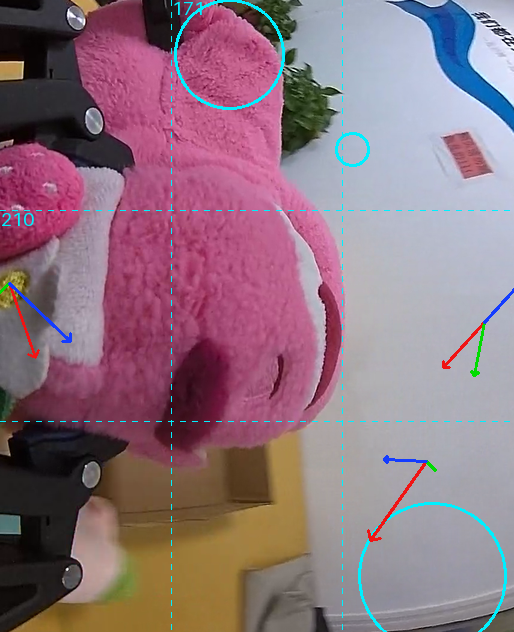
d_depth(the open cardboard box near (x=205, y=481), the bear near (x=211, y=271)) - 0.471 m
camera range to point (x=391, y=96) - 1.354 m
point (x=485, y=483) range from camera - 0.774 m
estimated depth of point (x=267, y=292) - 0.086 m
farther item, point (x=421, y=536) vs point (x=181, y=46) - point (x=421, y=536)
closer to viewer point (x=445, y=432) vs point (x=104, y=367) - point (x=104, y=367)
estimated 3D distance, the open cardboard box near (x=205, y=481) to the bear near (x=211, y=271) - 0.551 m
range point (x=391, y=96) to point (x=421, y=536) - 1.666 m
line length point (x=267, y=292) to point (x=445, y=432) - 0.988 m
